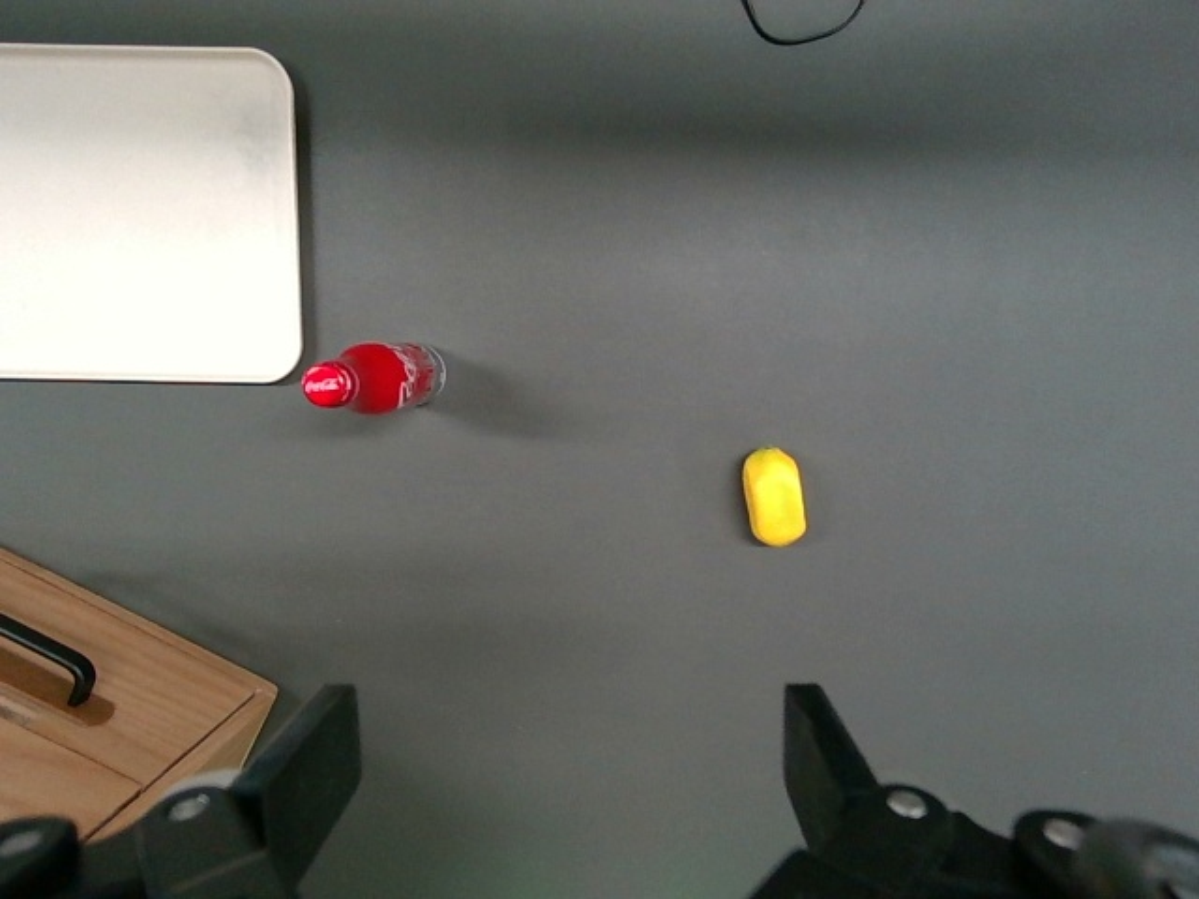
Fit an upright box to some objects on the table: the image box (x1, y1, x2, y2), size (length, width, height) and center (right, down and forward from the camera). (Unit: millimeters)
1. red coca-cola bottle: [302, 343, 444, 414]; [46, 45, 180]; [-151, -53, 524] mm
2. yellow block: [742, 448, 807, 547]; [77, 43, 49]; [140, 39, 594] mm

